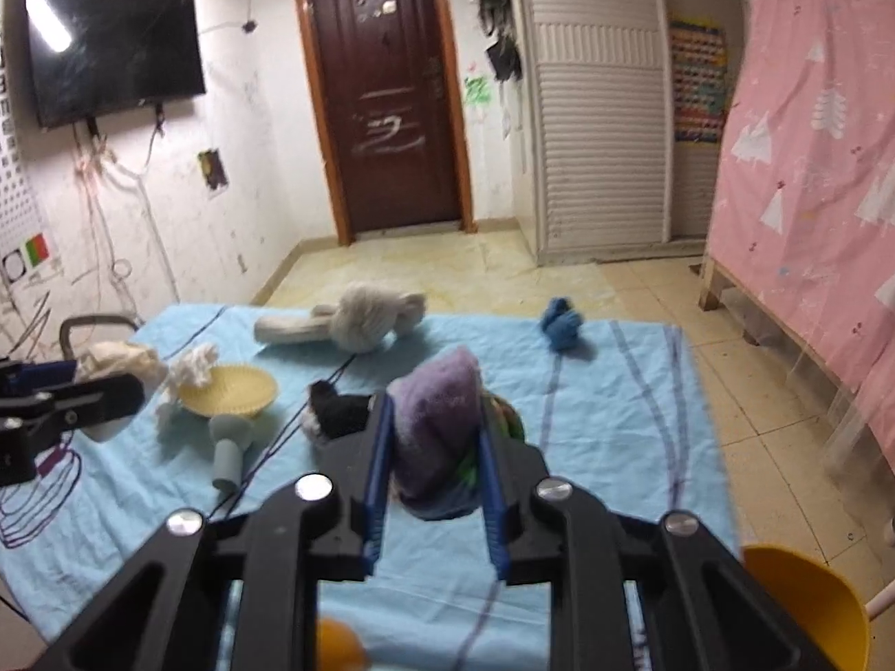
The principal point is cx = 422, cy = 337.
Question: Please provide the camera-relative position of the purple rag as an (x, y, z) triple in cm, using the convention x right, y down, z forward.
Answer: (0.2, 2.4, 10.6)

